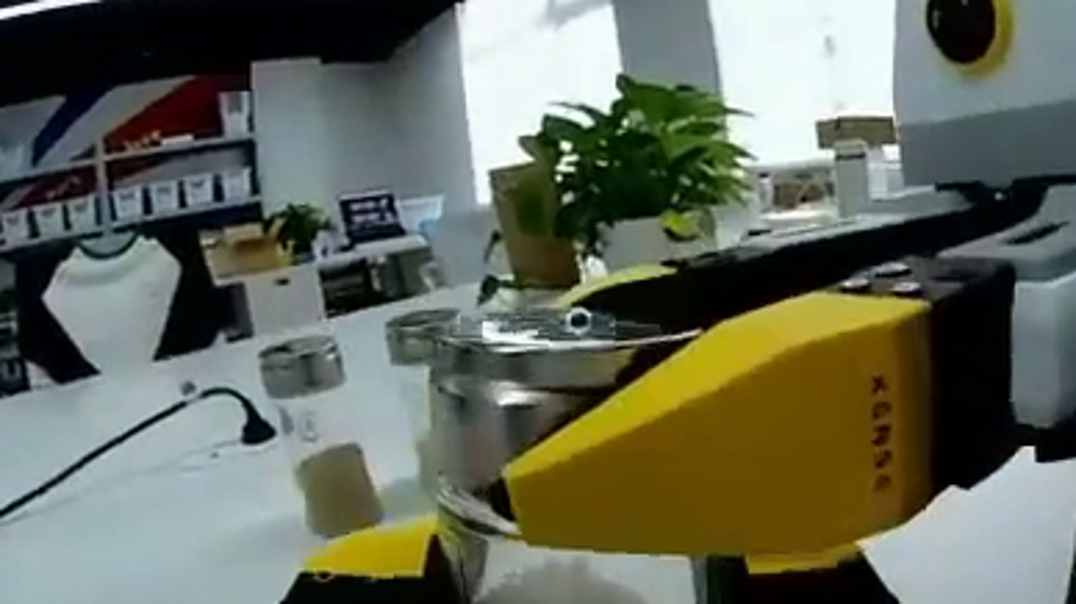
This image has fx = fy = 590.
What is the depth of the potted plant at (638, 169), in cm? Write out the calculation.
Real size ≈ 30.6 cm
Edge pixels: (557, 198), (730, 138)
Size in the image = √((730 - 557)² + (198 - 138)²) = 183 px
Depth = focal length × real size / size in the image = 590 × 30.6 / 183 = 98.7 cm
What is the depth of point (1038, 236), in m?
0.07
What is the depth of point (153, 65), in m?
3.87
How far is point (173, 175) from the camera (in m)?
3.98
